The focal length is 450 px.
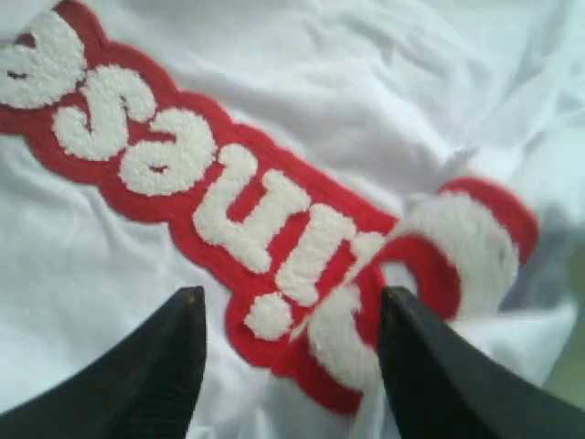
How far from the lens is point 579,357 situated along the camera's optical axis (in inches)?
8.25

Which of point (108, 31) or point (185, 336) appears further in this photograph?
point (108, 31)

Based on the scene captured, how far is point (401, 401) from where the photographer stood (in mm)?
102

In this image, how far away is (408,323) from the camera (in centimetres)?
9.6

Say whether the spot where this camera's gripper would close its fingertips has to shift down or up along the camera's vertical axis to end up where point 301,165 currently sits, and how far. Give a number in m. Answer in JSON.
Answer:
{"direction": "up", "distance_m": 0.048}

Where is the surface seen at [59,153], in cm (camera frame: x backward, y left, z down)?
(-21.3, 10.8, -2.2)

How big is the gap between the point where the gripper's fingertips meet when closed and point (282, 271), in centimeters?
8.8

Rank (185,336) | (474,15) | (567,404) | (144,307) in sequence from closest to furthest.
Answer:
(567,404)
(185,336)
(144,307)
(474,15)

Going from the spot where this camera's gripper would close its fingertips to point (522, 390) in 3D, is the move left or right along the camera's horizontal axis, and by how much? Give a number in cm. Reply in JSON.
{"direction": "right", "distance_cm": 3.5}

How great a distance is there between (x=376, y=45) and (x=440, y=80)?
0.124 ft

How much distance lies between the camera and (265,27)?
225 millimetres

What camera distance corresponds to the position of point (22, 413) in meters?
0.063

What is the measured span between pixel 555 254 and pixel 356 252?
8.8cm

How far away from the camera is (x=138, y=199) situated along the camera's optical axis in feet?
0.692

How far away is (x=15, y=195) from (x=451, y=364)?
20.1cm

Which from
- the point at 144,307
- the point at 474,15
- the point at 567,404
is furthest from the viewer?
the point at 474,15

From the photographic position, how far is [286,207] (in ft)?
0.705

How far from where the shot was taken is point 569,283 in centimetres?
20.4

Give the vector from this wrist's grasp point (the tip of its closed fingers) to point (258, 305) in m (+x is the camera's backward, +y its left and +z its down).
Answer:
(-0.084, 0.016, 0.016)

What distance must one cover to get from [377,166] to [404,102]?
0.037 m

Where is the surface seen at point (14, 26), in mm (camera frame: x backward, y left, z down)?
(-221, 135, -84)

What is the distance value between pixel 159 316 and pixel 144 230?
0.118 meters

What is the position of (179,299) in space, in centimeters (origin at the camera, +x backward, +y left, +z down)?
(-10.5, 2.6, 2.3)

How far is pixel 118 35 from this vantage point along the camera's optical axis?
0.222 meters

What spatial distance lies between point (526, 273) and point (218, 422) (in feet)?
0.492

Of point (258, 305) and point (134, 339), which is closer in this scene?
point (134, 339)
